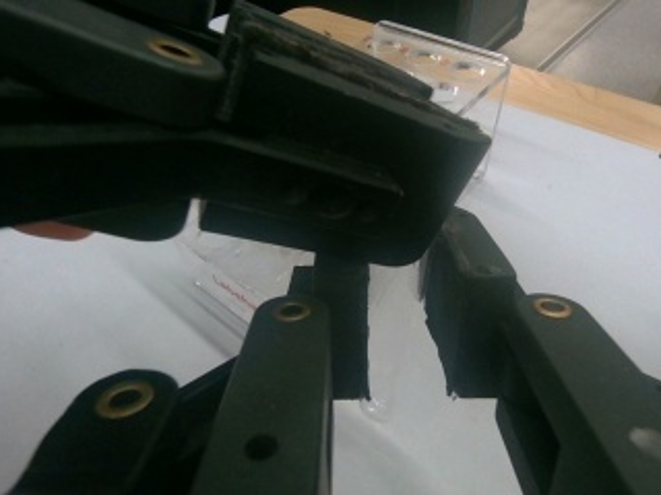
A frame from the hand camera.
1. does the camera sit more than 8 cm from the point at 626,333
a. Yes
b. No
a
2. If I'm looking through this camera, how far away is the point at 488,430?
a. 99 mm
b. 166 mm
b
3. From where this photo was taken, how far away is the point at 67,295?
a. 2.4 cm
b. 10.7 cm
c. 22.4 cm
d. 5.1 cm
c
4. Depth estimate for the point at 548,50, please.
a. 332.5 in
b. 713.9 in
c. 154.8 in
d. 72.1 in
d
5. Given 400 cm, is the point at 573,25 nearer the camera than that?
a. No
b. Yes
b
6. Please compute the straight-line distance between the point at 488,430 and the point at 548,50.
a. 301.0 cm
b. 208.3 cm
b
